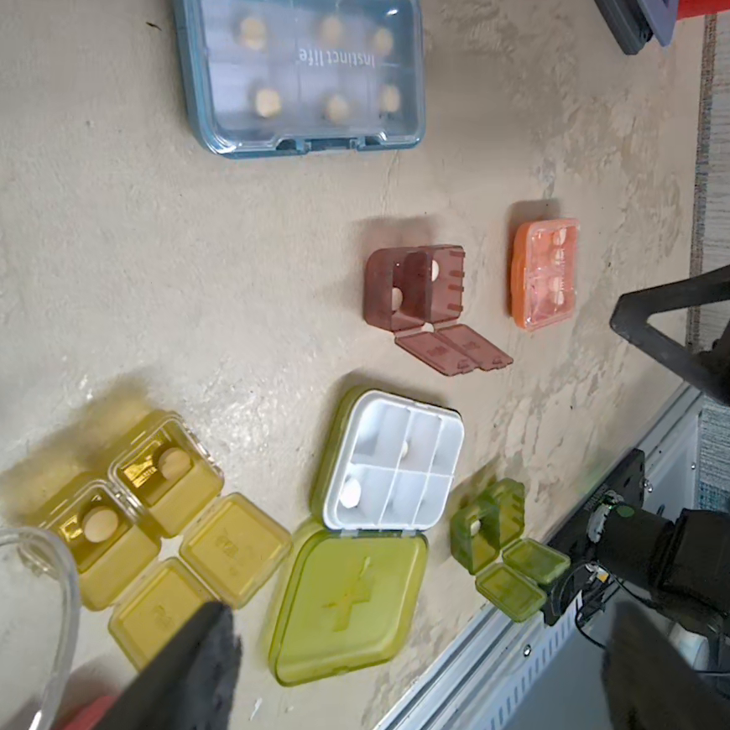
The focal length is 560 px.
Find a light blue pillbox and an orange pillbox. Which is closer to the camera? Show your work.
Light blue pillbox: pixel (295, 52), depth ≈ 21.6 cm
Orange pillbox: pixel (543, 274), depth ≈ 37.6 cm
Compare the depths: 21.6 < 37.6
Closer: light blue pillbox
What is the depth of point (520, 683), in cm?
47.7
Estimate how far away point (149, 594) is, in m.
0.195
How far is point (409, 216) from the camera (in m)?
0.296
